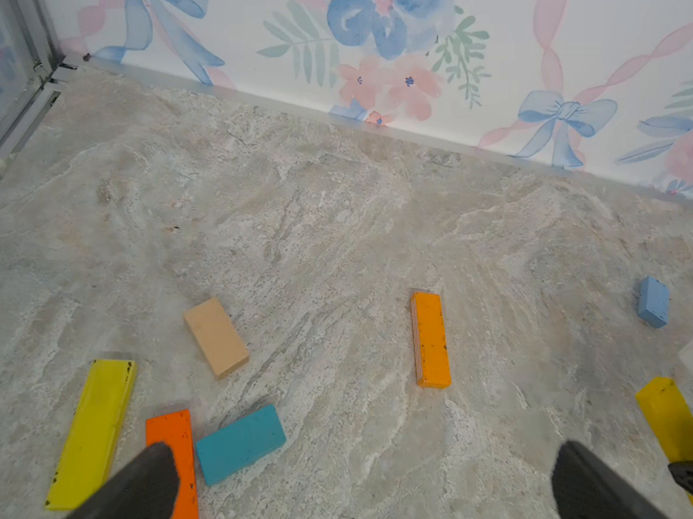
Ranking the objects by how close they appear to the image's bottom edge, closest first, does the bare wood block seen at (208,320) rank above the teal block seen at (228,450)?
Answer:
No
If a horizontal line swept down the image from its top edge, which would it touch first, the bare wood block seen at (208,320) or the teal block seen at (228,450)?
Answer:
The bare wood block
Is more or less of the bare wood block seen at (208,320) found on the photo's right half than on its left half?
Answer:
Less
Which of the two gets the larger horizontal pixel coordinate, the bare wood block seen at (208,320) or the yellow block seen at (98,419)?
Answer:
The bare wood block
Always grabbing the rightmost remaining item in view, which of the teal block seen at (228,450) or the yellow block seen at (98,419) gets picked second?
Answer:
The yellow block
